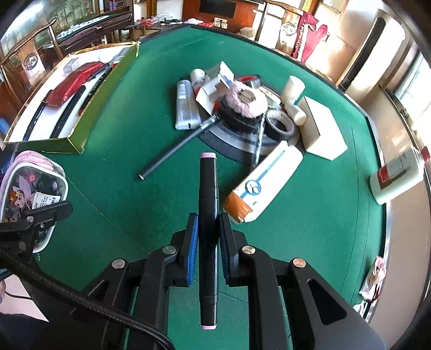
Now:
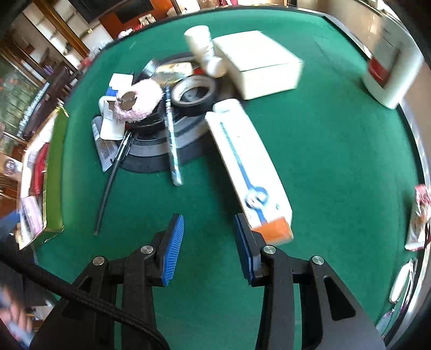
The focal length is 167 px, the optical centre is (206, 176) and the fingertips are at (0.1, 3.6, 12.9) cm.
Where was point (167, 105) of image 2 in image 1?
[262, 119]
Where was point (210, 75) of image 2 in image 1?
[293, 120]
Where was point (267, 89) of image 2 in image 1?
[319, 152]
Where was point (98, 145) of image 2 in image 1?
[181, 105]
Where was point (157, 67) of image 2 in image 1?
[260, 85]
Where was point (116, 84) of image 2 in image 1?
[225, 72]
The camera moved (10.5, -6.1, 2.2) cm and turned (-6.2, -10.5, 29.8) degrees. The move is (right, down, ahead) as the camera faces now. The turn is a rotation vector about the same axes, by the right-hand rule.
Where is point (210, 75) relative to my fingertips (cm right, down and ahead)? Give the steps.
Same point in image 1: (293, 120)
Lens distortion: too large to triangulate
Depth ≈ 17.8 cm
Right of the camera ≈ 0.4 cm
Down from the camera ≈ -12.3 cm
From the fingertips = (right, down, depth) - fingertips = (0.4, -12.3, 17.8) - (0.1, 3.6, 12.9) = (0.3, -15.9, 4.9) cm
Between the fingers? no
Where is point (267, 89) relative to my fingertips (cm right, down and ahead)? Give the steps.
Same point in image 1: (319, 152)
Lens distortion: too large to triangulate
Depth ≈ 16.0 cm
Right of the camera ≈ 6.7 cm
Down from the camera ≈ -9.7 cm
From the fingertips = (right, down, depth) - fingertips = (6.7, -9.7, 16.0) - (0.1, 3.6, 12.9) = (6.6, -13.3, 3.1) cm
Between the fingers? no
